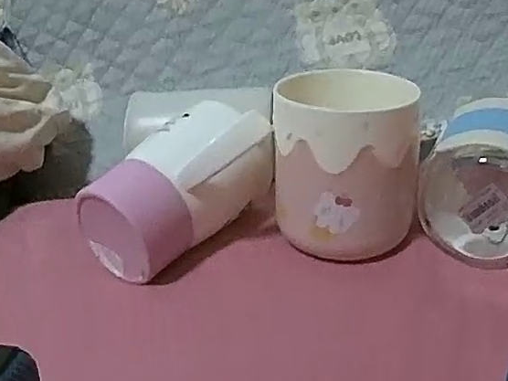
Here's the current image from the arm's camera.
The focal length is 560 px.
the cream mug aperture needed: 0.077 m
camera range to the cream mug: 0.278 m
